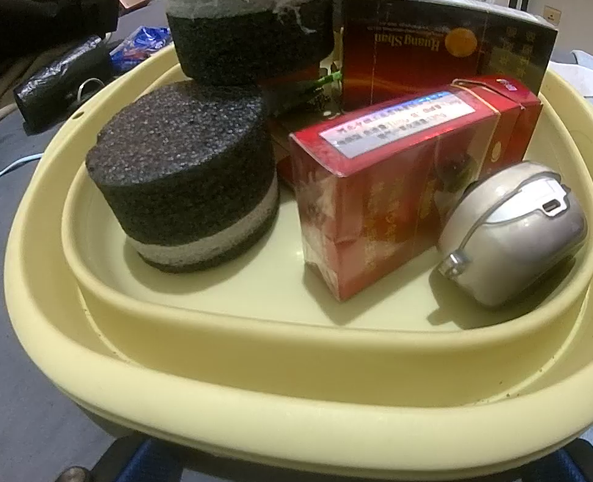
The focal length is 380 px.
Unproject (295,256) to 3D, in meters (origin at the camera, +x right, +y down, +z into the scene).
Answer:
(0.000, 0.005, 0.131)

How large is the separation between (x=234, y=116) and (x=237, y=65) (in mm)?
22

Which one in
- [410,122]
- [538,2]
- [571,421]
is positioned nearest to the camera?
[571,421]

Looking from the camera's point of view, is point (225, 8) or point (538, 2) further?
point (538, 2)

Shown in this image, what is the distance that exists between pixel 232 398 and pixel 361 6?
118mm

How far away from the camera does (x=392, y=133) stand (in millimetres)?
90

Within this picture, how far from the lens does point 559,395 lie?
0.167ft

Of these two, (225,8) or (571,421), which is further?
(225,8)

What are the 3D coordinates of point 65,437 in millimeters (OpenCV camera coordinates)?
(-88, 66, 105)

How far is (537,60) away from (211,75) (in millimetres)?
116

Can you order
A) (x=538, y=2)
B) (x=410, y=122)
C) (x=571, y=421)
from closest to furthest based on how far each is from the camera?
1. (x=571, y=421)
2. (x=410, y=122)
3. (x=538, y=2)

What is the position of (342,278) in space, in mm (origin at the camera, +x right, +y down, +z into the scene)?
(13, 11, 107)

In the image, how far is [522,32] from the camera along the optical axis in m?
0.100

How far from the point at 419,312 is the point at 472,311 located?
18 mm

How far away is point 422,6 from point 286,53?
4.7 cm

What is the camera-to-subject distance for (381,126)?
0.300 ft

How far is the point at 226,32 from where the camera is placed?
109mm

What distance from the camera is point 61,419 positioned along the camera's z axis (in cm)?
10.9

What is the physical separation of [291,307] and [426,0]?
0.110m

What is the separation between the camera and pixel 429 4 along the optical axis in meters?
0.100

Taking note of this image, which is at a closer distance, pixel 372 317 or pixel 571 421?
pixel 571 421

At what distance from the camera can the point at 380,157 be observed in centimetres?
8.5

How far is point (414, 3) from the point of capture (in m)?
0.101
